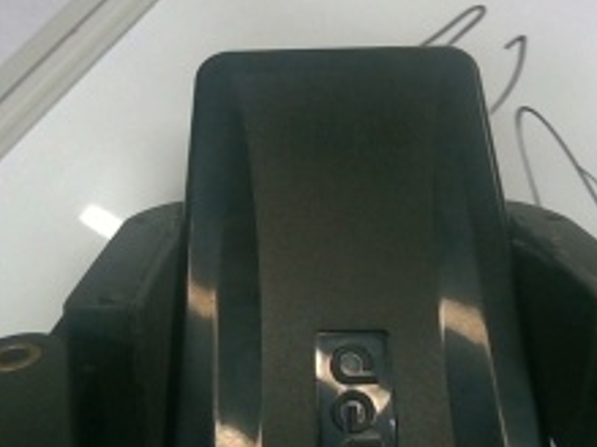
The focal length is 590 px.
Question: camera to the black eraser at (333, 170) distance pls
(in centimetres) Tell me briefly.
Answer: I'd estimate 8 cm.

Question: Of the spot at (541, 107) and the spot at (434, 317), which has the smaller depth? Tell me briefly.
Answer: It looks like the spot at (434, 317) is nearer.

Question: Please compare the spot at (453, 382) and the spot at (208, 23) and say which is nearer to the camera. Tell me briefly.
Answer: The spot at (453, 382) sits closer.

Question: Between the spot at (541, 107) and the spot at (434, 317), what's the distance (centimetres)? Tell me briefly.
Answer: Around 8 cm.

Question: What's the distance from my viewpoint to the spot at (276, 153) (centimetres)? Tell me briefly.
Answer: I'd say 9 cm.

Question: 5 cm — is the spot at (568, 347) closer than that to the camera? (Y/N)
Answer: N

